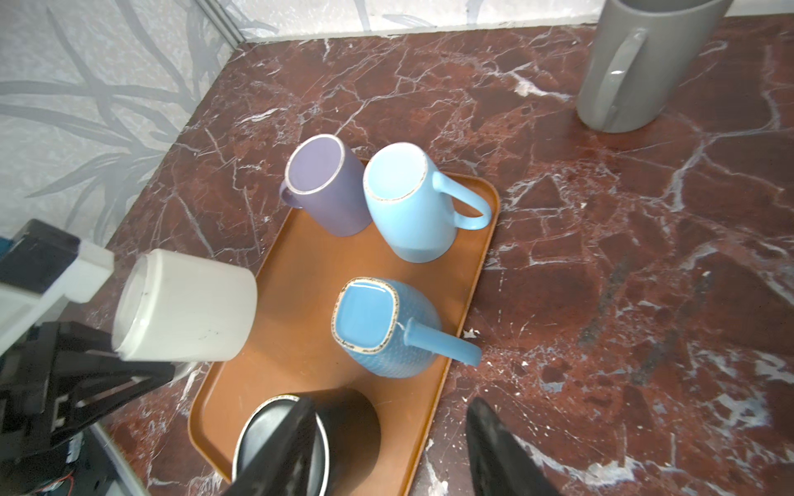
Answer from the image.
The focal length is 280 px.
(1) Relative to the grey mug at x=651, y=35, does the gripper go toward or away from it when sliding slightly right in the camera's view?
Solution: toward
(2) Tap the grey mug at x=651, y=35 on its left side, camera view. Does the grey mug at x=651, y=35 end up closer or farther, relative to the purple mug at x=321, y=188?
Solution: farther
